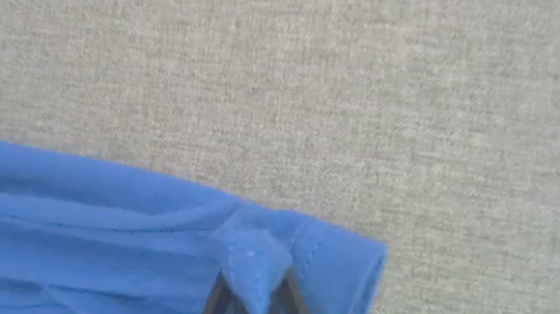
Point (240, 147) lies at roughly 0.12 meters from the camera.
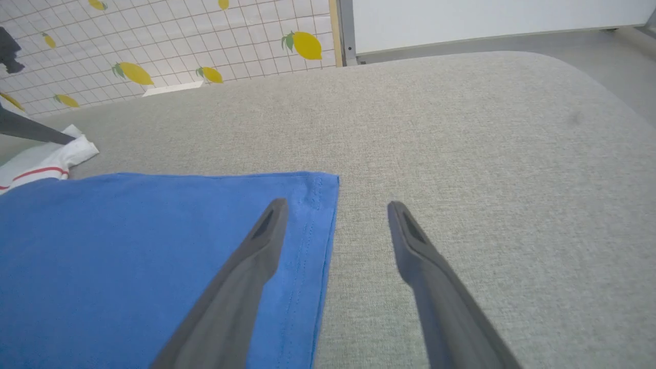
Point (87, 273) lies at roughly 0.17 meters from the camera.
